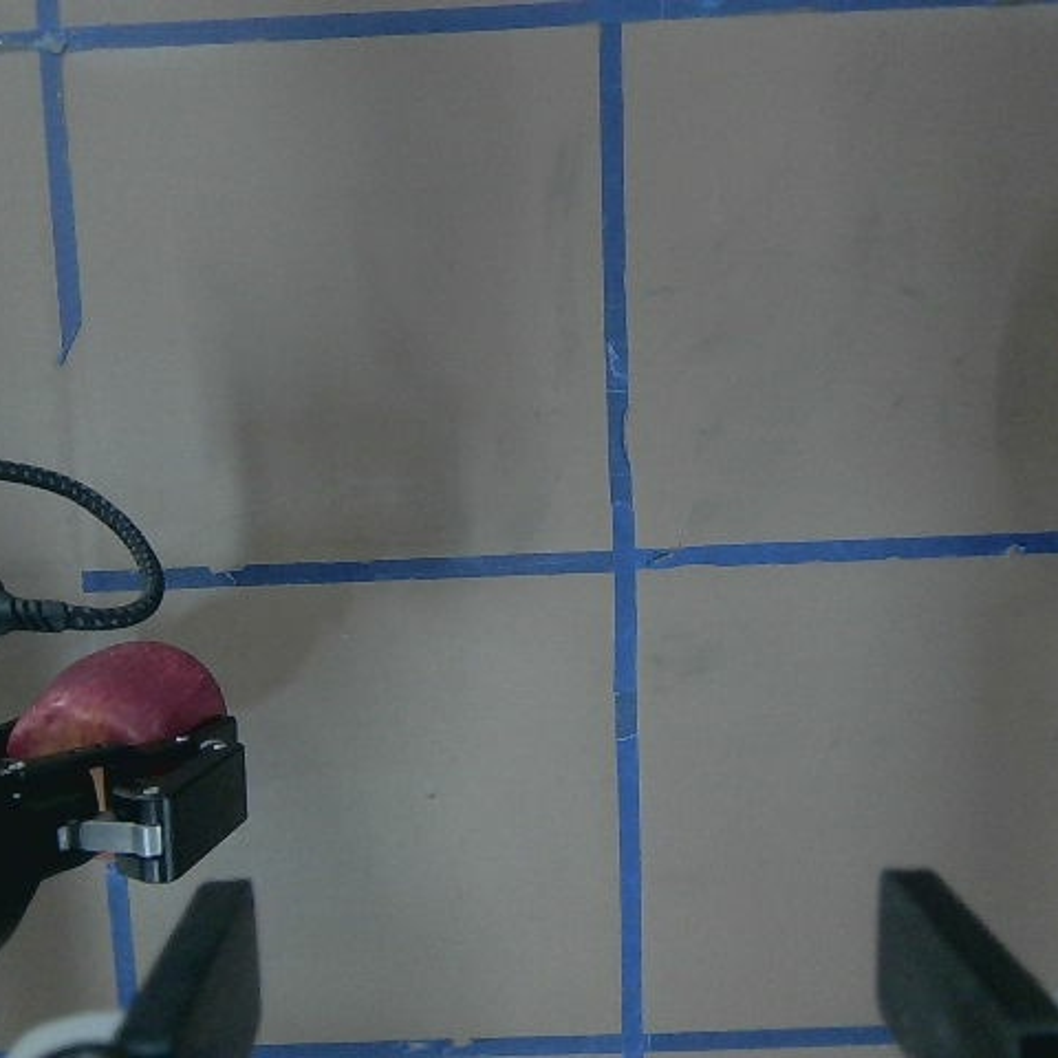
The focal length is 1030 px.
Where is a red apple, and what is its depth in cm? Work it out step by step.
Pixel: (135, 693)
Endpoints: (25, 715), (213, 677)
Span in the image = sqrt((213 - 25)^2 + (715 - 677)^2) = 192 px
Real span: about 6.9 cm
Depth = focal length * real span / span in the image = 1030 * 6.9 / 192 = 37.0 cm
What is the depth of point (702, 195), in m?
0.446
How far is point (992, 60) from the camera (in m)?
0.436
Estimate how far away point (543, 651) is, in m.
0.474
